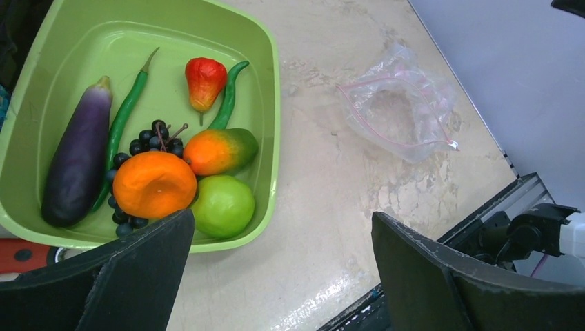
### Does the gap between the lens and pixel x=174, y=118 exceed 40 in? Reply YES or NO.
NO

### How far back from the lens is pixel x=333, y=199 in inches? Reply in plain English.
19.4 in from the camera.

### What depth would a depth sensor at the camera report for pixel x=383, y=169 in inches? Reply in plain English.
Close to 21.9 in.

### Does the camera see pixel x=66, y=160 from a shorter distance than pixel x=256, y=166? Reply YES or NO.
YES

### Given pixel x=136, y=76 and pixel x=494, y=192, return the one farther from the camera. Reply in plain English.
Pixel x=494, y=192, by depth.

